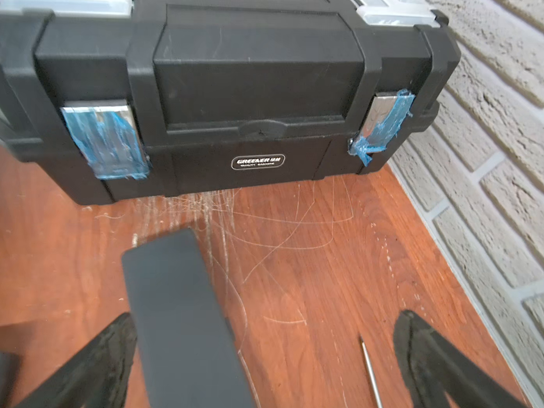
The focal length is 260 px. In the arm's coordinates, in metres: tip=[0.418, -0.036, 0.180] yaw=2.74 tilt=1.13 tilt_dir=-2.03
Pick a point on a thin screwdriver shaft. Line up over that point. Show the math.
Thin screwdriver shaft: at (370, 370)
Going straight down, the gripper lands at: (245, 365)
Gap right in the picture ≈ 0.118 m
Gap up in the picture ≈ 0.000 m
Picture right, in the arm's axes = (cos(yaw), sin(yaw)) = (cos(2.74), sin(2.74)) = (-0.920, 0.391)
Picture up, in the arm's axes = (-sin(yaw), cos(yaw)) = (-0.391, -0.920)
Move = gap right * picture right + gap up * picture up = 0.118 * (-0.920, 0.391) + 0.000 * (-0.391, -0.920) = (-0.109, 0.046) m
Target = tip + move = (0.418, -0.036) + (-0.109, 0.046) = (0.309, 0.010) m
Length of the move = sqrt((-0.109)^2 + 0.046^2) = 0.118 m
Lined up to begin with (within 0.02 m)? 0.118 >= 0.02, so no
